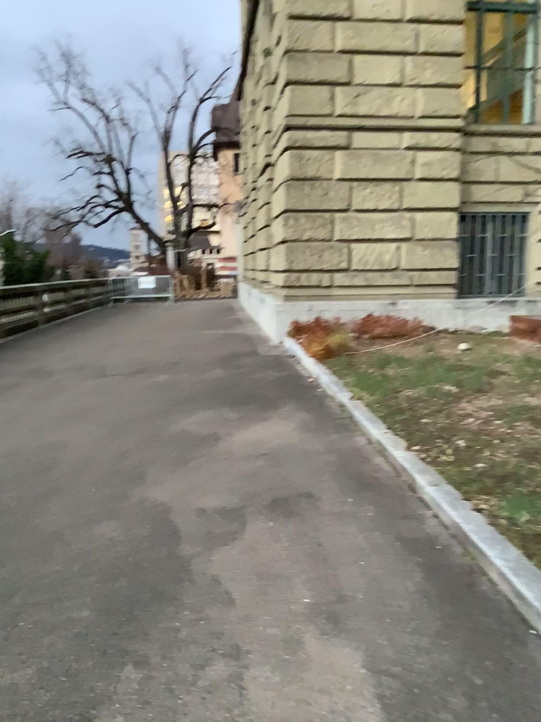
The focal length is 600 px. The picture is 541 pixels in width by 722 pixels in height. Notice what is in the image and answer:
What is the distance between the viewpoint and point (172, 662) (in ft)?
7.11

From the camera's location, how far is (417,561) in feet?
9.32

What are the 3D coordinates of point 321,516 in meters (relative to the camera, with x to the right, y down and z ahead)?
(0.29, 0.91, 3.32)

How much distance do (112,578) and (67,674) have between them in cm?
61

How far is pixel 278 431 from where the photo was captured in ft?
15.8

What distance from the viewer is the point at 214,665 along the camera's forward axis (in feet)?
7.05

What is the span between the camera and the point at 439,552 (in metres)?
2.92

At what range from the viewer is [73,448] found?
451 cm

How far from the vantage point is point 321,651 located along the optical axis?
2215mm

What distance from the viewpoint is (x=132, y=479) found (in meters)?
3.89

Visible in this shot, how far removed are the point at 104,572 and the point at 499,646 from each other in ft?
5.60

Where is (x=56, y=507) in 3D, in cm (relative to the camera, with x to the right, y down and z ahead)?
(-124, 90, 348)

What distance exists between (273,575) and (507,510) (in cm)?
129

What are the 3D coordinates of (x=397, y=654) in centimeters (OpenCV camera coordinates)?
(47, 110, 219)

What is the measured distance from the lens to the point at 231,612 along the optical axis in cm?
245

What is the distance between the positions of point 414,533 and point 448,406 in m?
2.01
